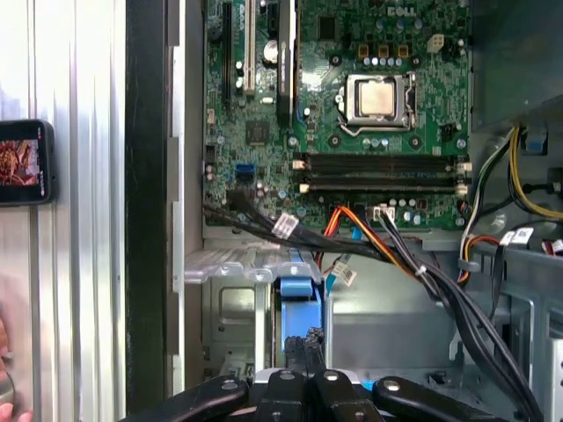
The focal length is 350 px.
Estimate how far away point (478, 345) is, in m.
0.225
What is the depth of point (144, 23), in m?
0.162
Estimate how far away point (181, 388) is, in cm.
17.3
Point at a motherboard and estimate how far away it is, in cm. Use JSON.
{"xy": [337, 98], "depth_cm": 31.9}
